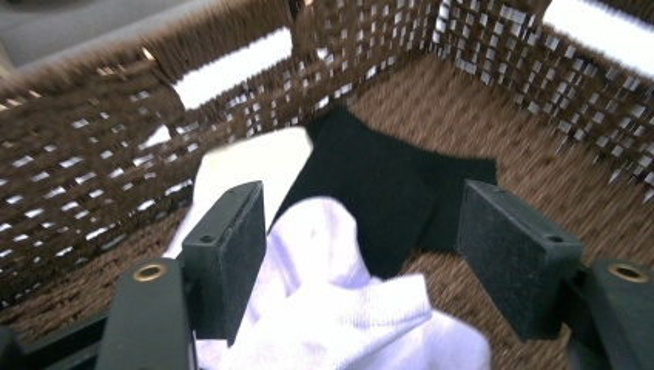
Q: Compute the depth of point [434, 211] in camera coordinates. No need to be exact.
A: around 21 cm
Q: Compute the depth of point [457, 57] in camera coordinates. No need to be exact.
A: around 29 cm
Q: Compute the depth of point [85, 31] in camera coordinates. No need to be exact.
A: around 131 cm
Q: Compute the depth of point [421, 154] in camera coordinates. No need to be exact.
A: around 23 cm
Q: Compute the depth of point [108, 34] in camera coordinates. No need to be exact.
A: around 130 cm
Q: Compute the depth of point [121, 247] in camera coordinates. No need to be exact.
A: around 21 cm
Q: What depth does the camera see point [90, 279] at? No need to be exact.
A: around 20 cm
